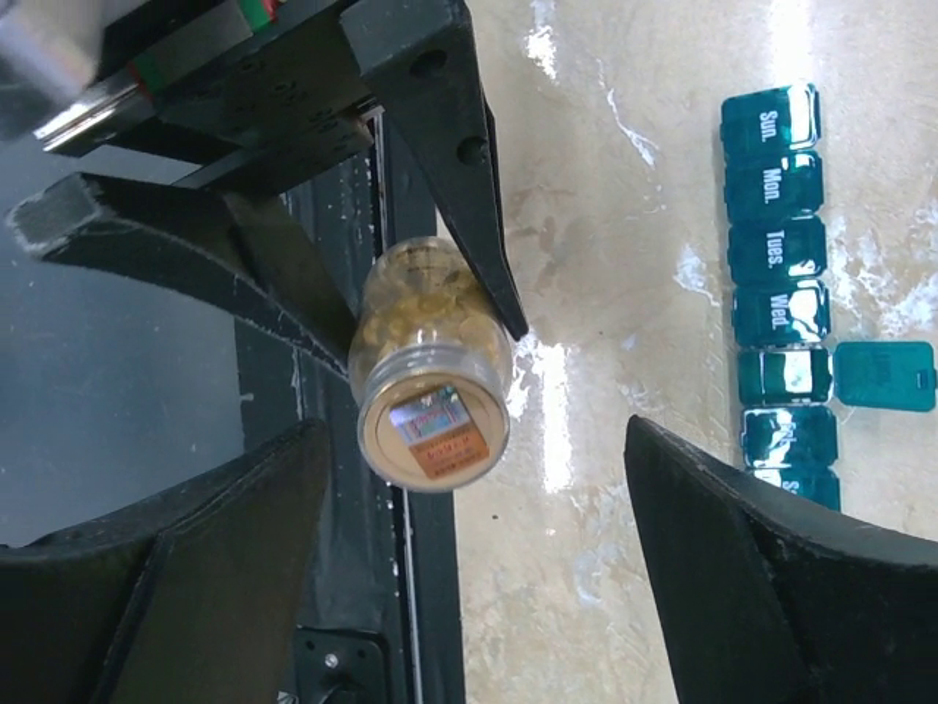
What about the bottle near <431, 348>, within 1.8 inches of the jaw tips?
Yes
